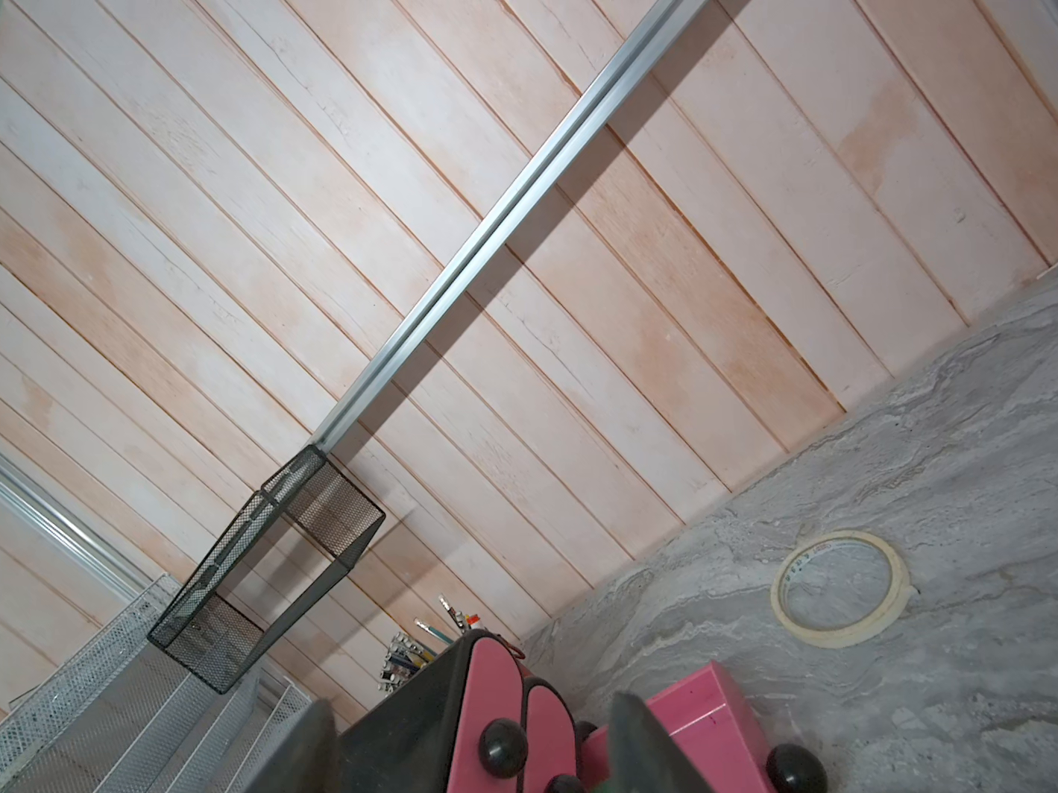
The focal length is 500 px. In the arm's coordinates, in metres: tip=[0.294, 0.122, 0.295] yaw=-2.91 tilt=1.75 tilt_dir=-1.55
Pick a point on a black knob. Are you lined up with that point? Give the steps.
Black knob: pixel (503, 746)
Going straight down, the gripper lands: below the picture
Offset right in the picture ≈ -0.110 m
Offset up in the picture ≈ 0.184 m
Picture right, in the arm's axes = (cos(yaw), sin(yaw)) = (cos(-2.91), sin(-2.91)) = (-0.973, -0.230)
Picture up, in the arm's axes = (-sin(yaw), cos(yaw)) = (0.230, -0.973)
Move = offset right * picture right + offset up * picture up = -0.110 * (-0.973, -0.230) + 0.184 * (0.230, -0.973) = (0.149, -0.154) m
Goal = tip + move = (0.294, 0.122) + (0.149, -0.154) = (0.443, -0.032) m
Length of the move = sqrt(0.149^2 + (-0.154)^2) = 0.214 m
Lined up (within 0.02 m)? 0.214 >= 0.02, so no
